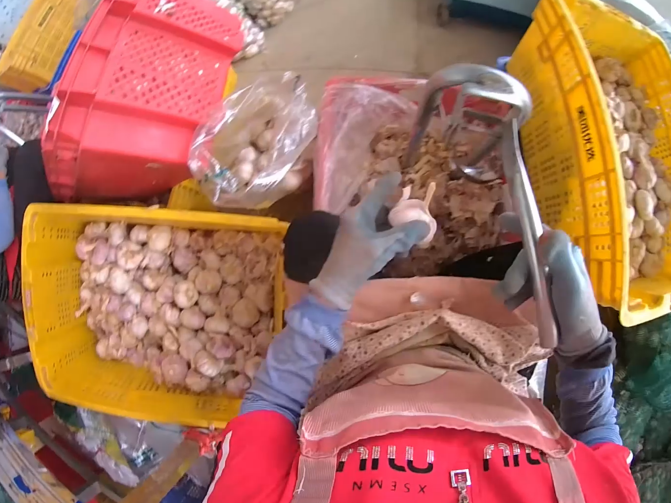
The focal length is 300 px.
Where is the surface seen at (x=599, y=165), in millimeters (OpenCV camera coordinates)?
(392, -126, 305)

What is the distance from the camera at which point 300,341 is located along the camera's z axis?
0.348 metres

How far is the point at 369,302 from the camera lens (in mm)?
452

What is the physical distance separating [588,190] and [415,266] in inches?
16.74

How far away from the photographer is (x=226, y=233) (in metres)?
0.618

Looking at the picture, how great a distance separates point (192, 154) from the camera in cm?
42.0

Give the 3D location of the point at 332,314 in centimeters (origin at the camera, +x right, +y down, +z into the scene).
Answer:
(-0.4, 7.7, 36.0)

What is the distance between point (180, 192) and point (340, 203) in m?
0.390

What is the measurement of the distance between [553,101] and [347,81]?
0.426 m

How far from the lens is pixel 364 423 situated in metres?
0.242

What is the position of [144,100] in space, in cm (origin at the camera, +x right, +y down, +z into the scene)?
(-29.9, -22.7, 35.0)

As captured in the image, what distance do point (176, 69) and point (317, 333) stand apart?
511mm

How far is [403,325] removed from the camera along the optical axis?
1.374 ft

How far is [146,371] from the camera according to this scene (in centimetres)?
56.7

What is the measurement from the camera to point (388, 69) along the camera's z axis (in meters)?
0.893

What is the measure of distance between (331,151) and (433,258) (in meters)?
0.340

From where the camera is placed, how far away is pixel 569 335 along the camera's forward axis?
236 millimetres
